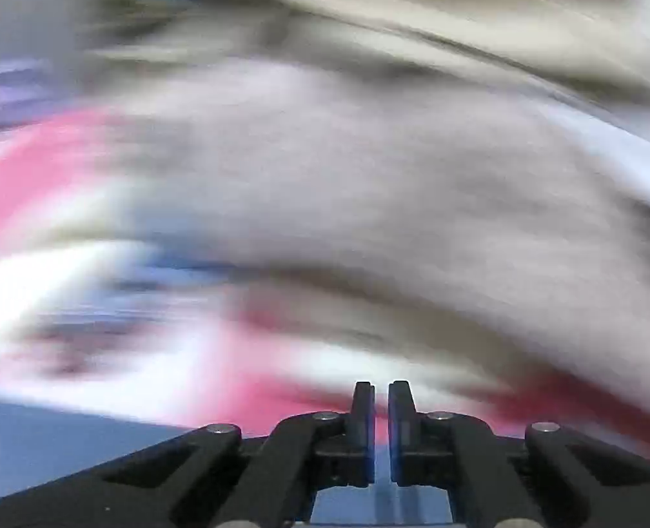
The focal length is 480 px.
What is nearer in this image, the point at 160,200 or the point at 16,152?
the point at 160,200

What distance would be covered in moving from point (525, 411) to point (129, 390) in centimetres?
21.3

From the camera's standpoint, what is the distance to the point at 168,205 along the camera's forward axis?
12.01 inches

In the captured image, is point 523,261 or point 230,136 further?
point 230,136

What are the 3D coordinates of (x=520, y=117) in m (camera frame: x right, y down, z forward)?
(0.075, -0.059, 0.173)

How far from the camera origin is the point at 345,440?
3.73 inches

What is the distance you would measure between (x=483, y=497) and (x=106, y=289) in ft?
1.046

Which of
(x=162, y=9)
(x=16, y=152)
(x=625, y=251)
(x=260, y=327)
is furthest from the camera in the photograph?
(x=162, y=9)

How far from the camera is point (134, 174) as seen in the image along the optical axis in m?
0.314

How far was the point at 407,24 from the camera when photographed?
7.31 inches

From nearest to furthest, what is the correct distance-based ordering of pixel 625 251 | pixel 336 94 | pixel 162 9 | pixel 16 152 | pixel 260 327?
pixel 625 251, pixel 336 94, pixel 260 327, pixel 16 152, pixel 162 9

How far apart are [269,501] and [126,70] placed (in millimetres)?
349

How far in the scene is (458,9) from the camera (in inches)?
7.63

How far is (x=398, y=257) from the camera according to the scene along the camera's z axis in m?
0.207

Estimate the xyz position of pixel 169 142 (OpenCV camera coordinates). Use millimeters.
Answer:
(-85, -66, 247)

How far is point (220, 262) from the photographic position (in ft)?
1.045

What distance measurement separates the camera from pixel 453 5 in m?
0.198

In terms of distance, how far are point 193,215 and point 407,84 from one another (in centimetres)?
13.6

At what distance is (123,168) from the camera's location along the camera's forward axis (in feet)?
1.051

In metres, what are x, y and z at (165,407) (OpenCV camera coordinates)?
(-0.087, 0.076, 0.242)

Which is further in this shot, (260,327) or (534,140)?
(260,327)

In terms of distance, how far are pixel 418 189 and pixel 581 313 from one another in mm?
83

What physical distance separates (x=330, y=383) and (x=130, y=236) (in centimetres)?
20.1
